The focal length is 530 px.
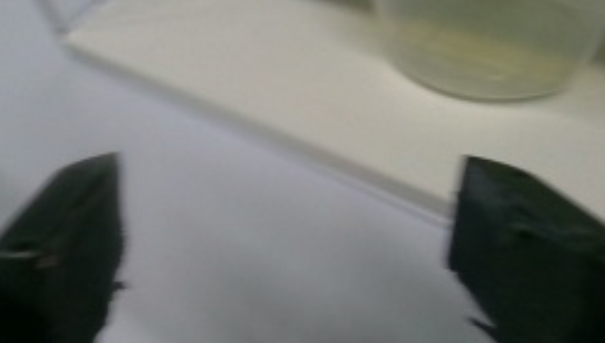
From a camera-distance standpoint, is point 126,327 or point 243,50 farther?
point 243,50

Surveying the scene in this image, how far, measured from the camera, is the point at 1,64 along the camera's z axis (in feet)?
0.900

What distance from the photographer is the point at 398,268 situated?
177 millimetres

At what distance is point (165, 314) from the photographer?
0.568 feet

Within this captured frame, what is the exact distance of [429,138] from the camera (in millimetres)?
191

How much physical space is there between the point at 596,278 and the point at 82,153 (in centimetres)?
20.5

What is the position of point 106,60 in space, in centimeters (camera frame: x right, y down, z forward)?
(-9.3, -5.3, 24.3)

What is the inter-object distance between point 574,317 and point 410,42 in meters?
0.150

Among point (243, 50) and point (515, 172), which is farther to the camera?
point (243, 50)

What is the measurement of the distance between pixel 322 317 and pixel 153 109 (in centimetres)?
12.5

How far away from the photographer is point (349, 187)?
198 mm

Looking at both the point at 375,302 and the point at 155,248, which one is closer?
the point at 375,302

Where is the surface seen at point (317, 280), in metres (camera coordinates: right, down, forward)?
(0.004, 0.036, 0.176)

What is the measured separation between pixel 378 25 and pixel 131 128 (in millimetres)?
116

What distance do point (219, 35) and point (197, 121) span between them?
44mm

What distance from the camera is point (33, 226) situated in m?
0.069

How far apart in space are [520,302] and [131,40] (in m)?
0.218

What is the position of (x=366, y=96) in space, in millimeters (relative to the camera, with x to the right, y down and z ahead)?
(23, -28, 207)

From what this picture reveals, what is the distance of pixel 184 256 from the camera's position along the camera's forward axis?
0.187m

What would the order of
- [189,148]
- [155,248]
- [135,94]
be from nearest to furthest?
[155,248] < [189,148] < [135,94]

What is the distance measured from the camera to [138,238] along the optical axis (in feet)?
0.635

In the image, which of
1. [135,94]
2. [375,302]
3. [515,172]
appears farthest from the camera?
[135,94]

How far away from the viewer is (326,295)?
17.3 cm
